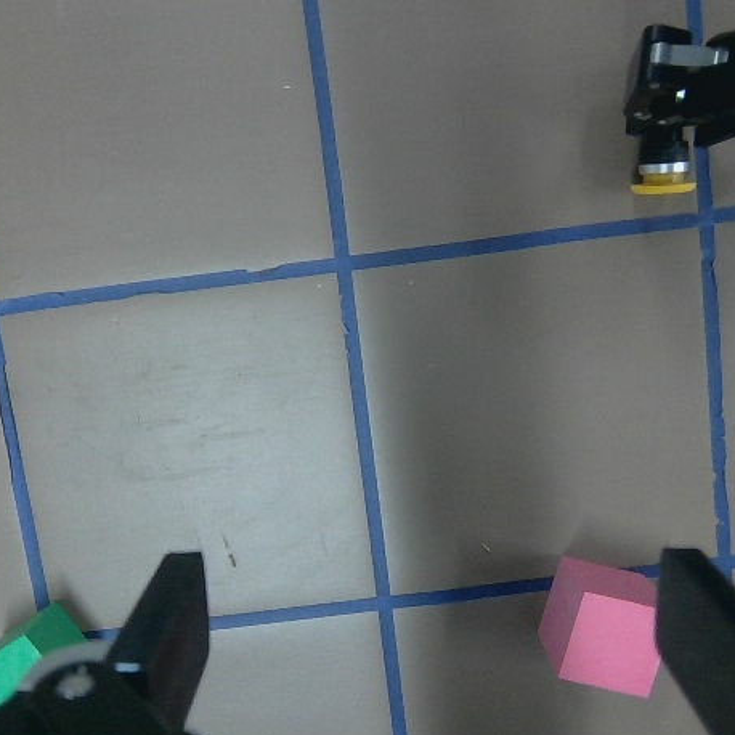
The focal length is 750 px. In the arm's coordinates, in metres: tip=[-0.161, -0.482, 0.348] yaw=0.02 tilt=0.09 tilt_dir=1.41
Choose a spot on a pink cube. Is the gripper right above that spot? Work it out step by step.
Pink cube: pixel (597, 621)
Spot straight below the gripper: (398, 379)
Offset right in the image ≈ 0.121 m
Offset up in the image ≈ -0.146 m
Image right, in the arm's axes = (cos(yaw), sin(yaw)) = (cos(0.02), sin(0.02)) = (1.000, 0.020)
Image up, in the arm's axes = (-sin(yaw), cos(yaw)) = (-0.020, 1.000)
Move = offset right × image right + offset up × image up = 0.121 × (1.000, 0.020) + (-0.146) × (-0.020, 1.000) = (0.124, -0.144) m
Target = tip + move = (-0.161, -0.482) + (0.124, -0.144) = (-0.037, -0.626) m
Length of the move = √(0.124² + (-0.144)²) = 0.190 m
Lined up (within 0.02 m)? 0.190 ≥ 0.02, so no
